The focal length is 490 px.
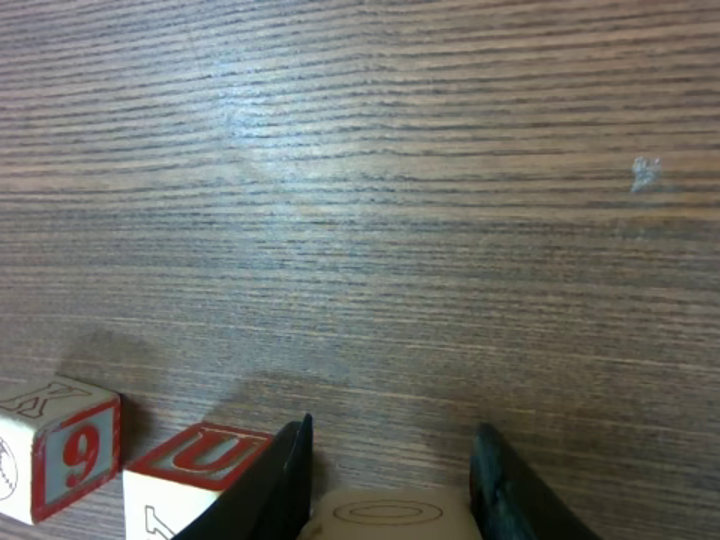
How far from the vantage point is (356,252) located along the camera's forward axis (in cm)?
12.7

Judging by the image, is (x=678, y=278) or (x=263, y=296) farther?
(x=263, y=296)

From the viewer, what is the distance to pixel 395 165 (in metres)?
0.121

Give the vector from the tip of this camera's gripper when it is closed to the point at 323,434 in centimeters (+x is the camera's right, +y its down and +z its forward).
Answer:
(-1.6, 1.1, 4.2)

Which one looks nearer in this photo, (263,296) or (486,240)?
(486,240)

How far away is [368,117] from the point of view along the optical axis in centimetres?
12.2

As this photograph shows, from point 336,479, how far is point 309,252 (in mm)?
64

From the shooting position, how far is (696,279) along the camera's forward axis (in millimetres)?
99

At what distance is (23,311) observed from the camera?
17.5 centimetres

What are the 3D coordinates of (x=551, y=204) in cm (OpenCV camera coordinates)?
(4.4, -1.5, 10.9)

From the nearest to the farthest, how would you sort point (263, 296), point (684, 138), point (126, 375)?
point (684, 138) → point (263, 296) → point (126, 375)

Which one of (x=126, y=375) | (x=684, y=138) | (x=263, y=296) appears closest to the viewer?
(x=684, y=138)

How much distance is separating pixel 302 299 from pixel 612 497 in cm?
9.1

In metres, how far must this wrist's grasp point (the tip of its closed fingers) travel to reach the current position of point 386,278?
0.044

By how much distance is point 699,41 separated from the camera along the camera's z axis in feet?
0.311

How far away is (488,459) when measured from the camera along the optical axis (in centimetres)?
7.7

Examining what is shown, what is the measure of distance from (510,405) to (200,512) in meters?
0.078

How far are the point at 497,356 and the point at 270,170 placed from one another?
7.7 cm

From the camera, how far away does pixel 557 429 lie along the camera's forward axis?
0.113 metres

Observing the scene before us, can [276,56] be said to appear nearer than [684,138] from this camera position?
No

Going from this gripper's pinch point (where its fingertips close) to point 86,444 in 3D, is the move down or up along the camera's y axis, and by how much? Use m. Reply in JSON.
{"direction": "down", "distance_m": 0.018}

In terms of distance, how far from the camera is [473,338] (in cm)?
11.8

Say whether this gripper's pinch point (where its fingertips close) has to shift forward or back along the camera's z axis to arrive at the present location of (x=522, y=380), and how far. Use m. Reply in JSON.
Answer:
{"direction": "forward", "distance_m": 0.020}

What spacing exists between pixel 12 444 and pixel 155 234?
2.67 inches

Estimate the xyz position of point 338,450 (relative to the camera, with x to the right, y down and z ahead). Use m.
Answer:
(-0.006, 0.050, 0.136)

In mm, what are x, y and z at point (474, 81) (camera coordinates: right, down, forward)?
(27, -44, 112)
